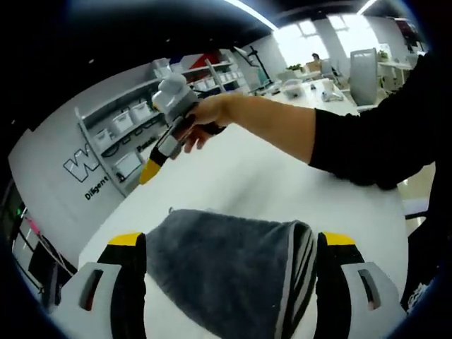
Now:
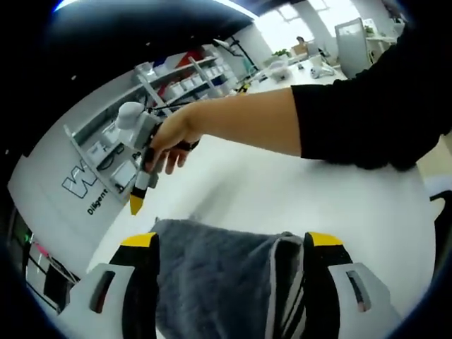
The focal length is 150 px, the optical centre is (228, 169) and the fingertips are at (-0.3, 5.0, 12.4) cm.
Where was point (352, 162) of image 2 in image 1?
[349, 178]
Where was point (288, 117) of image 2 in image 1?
[307, 130]
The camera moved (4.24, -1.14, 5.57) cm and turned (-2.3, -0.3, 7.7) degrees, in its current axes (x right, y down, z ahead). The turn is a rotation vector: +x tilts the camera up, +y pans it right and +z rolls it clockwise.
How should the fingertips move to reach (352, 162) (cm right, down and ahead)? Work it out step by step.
In image 1: (349, 178)
Lens distortion: too large to triangulate
Estimated depth ≈ 16.0 cm
Right of the camera ≈ 17.8 cm
Down from the camera ≈ -0.9 cm
Offset = (right, down, depth) - fingertips = (17.8, -0.9, 16.0) - (-0.3, 5.0, 12.4) = (18.1, -5.9, 3.6) cm
Between the fingers? no
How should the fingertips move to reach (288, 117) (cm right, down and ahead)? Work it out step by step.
In image 1: (307, 130)
Lens distortion: too large to triangulate
Estimated depth ≈ 16.9 cm
Right of the camera ≈ 7.5 cm
Down from the camera ≈ -6.5 cm
Offset = (right, down, depth) - fingertips = (7.5, -6.5, 16.9) - (-0.3, 5.0, 12.4) = (7.8, -11.5, 4.5) cm
Between the fingers? no
